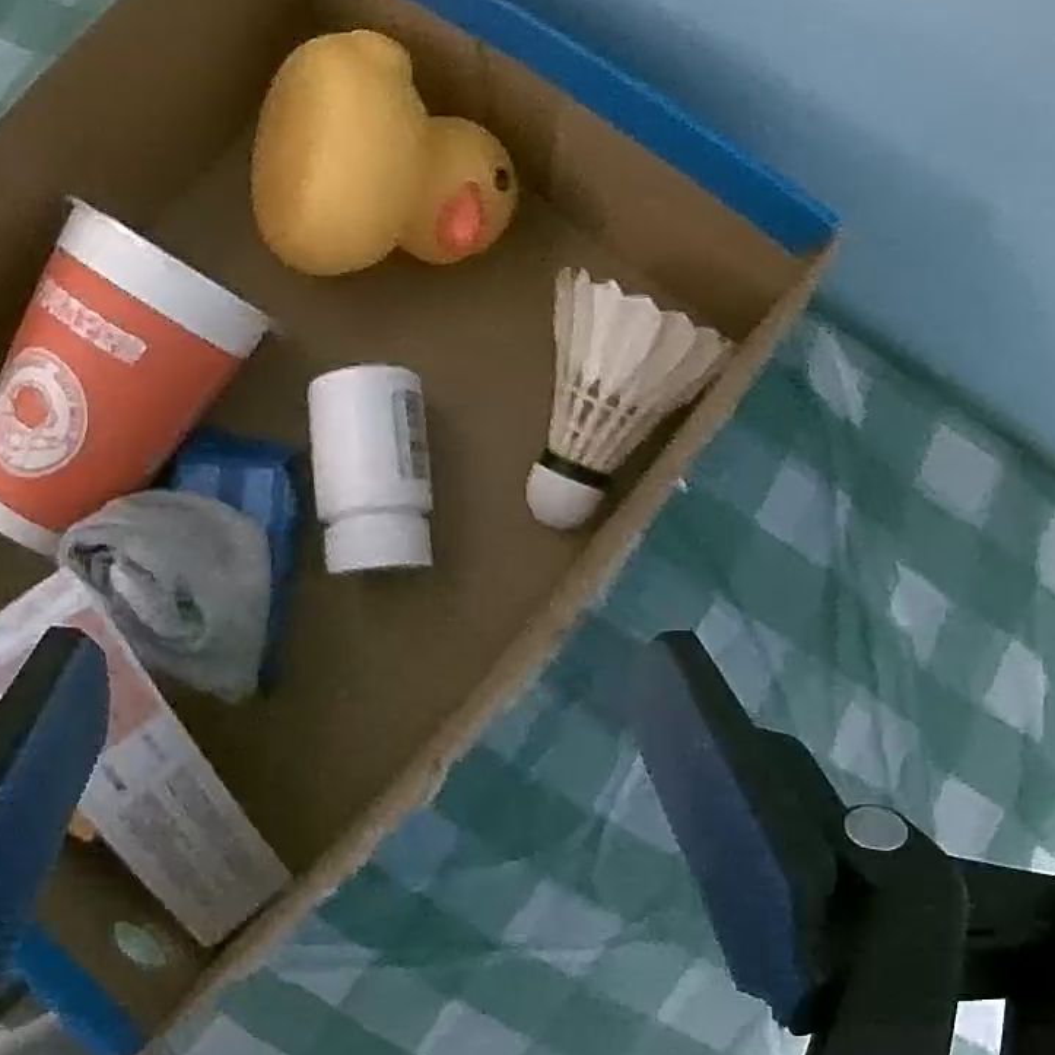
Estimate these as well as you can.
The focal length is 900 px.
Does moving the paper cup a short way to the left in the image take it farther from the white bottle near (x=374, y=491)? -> yes
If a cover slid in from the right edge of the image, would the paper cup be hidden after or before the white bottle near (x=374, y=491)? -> after
